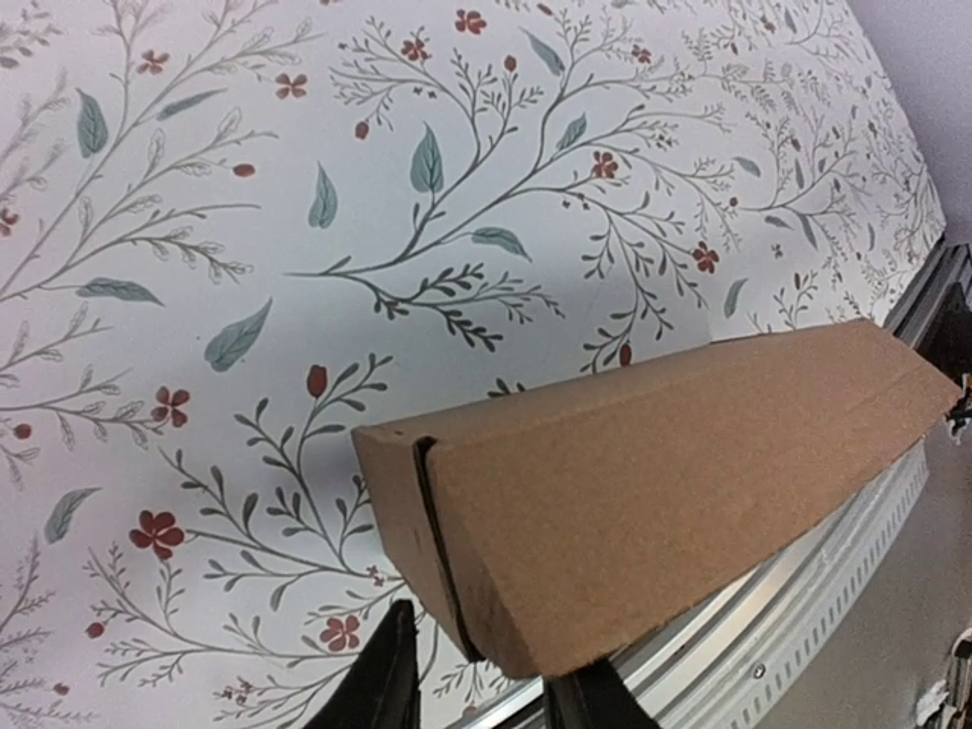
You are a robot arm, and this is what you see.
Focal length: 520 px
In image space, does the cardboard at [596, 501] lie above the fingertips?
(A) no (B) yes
B
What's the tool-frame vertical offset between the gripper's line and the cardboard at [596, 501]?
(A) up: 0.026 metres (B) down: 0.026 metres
A
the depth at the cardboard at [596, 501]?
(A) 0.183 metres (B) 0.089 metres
B
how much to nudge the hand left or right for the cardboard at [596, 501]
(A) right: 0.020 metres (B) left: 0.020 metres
A
